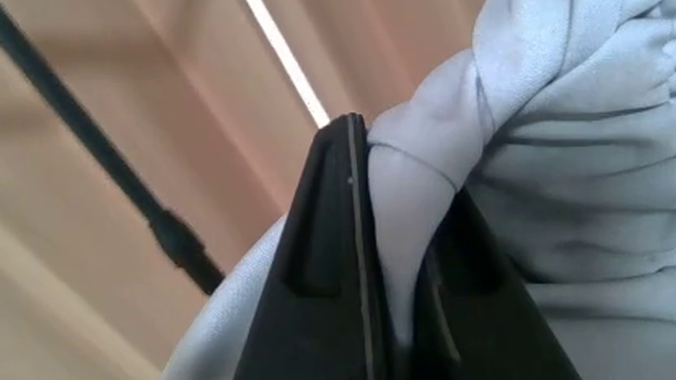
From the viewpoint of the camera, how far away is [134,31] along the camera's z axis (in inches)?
20.38

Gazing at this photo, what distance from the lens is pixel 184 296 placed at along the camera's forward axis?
742mm

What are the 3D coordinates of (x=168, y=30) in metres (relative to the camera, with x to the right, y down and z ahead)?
(-0.171, -0.161, 0.519)

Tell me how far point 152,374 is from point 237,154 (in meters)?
0.411

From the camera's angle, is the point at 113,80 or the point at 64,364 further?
the point at 64,364

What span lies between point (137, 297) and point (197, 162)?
23.4cm

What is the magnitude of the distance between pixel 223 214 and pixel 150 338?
24.8cm

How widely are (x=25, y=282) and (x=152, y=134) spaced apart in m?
0.271

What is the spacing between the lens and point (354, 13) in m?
0.538

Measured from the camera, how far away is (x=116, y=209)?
0.637 metres

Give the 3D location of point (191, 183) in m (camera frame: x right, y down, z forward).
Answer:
(-0.178, -0.009, 0.639)

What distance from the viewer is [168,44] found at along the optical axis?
0.530m

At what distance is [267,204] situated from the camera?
68.0 cm

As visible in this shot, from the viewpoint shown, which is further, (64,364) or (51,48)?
(64,364)

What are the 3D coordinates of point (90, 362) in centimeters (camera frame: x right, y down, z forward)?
(-36.0, 25.0, 77.4)

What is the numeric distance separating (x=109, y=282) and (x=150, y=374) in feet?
0.645

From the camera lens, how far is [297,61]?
0.563 metres

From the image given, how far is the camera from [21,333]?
0.716 metres

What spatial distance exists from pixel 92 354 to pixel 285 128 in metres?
0.455

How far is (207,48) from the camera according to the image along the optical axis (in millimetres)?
536
